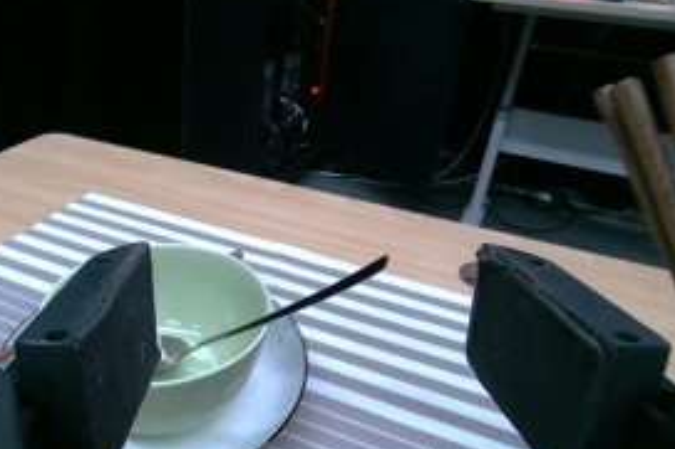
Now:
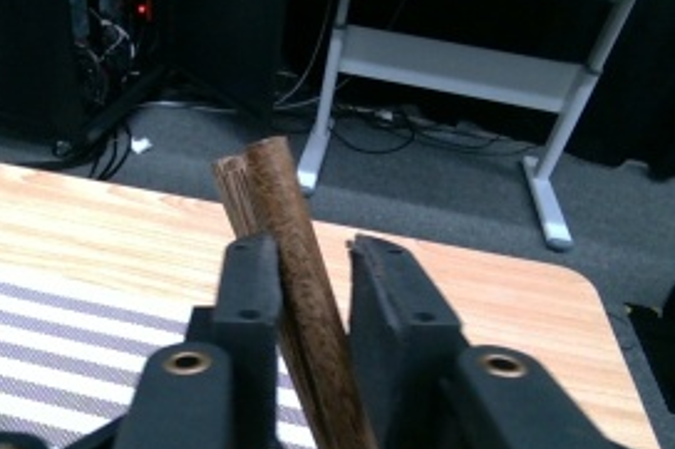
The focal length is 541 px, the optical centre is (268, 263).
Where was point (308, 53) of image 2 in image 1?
[467, 137]
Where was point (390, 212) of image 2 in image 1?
hidden
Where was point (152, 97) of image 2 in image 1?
[314, 168]
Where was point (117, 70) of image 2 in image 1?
[290, 141]
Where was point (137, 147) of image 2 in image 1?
hidden
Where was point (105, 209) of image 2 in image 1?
[348, 215]
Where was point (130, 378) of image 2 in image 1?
[392, 326]
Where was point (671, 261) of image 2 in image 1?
out of view
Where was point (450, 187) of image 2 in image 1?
hidden
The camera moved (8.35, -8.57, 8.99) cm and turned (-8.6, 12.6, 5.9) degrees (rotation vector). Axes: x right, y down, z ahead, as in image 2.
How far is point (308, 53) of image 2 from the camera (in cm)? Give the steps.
Same point in image 1: (467, 137)
Lens distortion: small
Corrected for the turn = (467, 137) rotated by (8.6, -12.6, -5.9) degrees = (329, 43)
Disparity in x = 329 - 308 = 21 px
Pixels from centre = 329 - 268 = 61 px
Depth = (focal length * move right - pixels from centre * move ahead) / disparity = (541 * 8.35 - 61 * 8.99) / 21 = (4517.35 - 548.39) / 21 = 3968.96 / 21 = 189.0 cm
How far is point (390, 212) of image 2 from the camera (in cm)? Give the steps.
Same point in image 1: hidden, so can't triangulate
Depth ~ 156.0 cm
